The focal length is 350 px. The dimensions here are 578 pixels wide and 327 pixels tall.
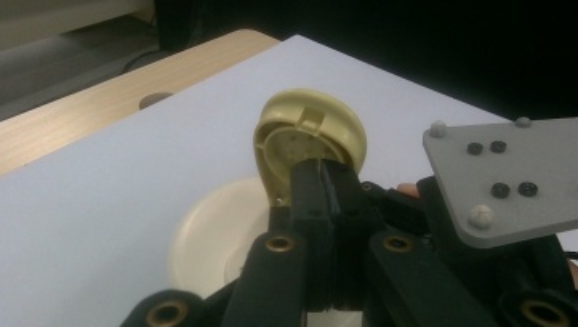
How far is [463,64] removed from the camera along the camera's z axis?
1.802 ft

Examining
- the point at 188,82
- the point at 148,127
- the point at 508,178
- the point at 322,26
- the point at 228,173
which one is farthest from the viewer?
the point at 322,26

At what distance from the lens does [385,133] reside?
0.381 m

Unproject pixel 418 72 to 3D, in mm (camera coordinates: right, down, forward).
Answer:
(222, -155, 597)

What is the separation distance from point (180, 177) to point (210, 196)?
6.63 inches

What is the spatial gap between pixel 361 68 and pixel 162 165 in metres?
0.313

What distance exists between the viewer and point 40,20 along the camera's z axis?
4.011 feet

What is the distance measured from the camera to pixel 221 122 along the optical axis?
0.358 meters

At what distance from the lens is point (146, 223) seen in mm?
258

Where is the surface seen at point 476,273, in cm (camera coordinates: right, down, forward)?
(4.7, 2.7, 8.6)

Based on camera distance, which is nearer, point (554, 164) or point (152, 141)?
point (554, 164)

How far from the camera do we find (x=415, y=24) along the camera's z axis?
0.570 metres

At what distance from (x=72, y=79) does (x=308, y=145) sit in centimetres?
165.0

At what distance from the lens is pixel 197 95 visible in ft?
1.273

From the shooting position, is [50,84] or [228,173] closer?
[228,173]

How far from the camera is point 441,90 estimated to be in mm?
581

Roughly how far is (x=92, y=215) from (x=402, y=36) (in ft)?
1.778

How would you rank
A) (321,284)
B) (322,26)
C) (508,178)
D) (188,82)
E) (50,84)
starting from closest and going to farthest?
(321,284)
(508,178)
(188,82)
(322,26)
(50,84)

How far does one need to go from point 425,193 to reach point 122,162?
260 mm

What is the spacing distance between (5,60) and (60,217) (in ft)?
5.531

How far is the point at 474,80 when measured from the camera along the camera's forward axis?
1.809ft

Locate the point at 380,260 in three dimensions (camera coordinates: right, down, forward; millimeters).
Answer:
(17, 18, 66)

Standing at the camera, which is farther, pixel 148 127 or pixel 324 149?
pixel 148 127
